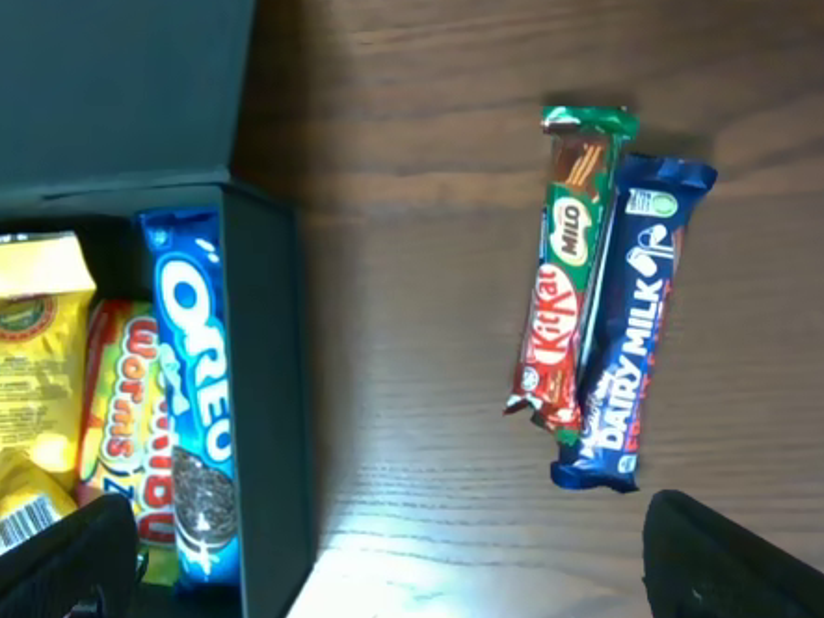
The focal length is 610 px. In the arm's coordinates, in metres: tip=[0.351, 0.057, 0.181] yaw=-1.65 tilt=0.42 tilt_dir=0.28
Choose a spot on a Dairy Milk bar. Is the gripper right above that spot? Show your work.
Dairy Milk bar: pixel (633, 322)
Spot straight below the gripper: (446, 379)
Error right in the picture ≈ 0.077 m
Error up in the picture ≈ 0.029 m
Picture right, in the arm's axes = (cos(yaw), sin(yaw)) = (cos(-1.65), sin(-1.65)) = (-0.079, -0.997)
Picture up, in the arm's axes = (-sin(yaw), cos(yaw)) = (0.997, -0.079)
Move = error right × picture right + error up × picture up = 0.077 × (-0.079, -0.997) + 0.029 × (0.997, -0.079) = (0.023, -0.079) m
Goal = tip + move = (0.351, 0.057) + (0.023, -0.079) = (0.374, -0.022) m
Distance to move = √(0.023² + (-0.079)²) = 0.082 m
Lined up (within 0.02 m)? 0.082 ≥ 0.02, so no
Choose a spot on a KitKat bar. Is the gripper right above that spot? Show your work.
KitKat bar: pixel (570, 267)
Spot straight below the gripper: (446, 379)
Error right in the picture ≈ 0.051 m
Error up in the picture ≈ 0.051 m
Picture right, in the arm's axes = (cos(yaw), sin(yaw)) = (cos(-1.65), sin(-1.65)) = (-0.079, -0.997)
Picture up, in the arm's axes = (-sin(yaw), cos(yaw)) = (0.997, -0.079)
Move = error right × picture right + error up × picture up = 0.051 × (-0.079, -0.997) + 0.051 × (0.997, -0.079) = (0.047, -0.055) m
Goal = tip + move = (0.351, 0.057) + (0.047, -0.055) = (0.398, 0.002) m
Distance to move = √(0.047² + (-0.055)²) = 0.072 m
Lined up (within 0.02 m)? 0.072 ≥ 0.02, so no
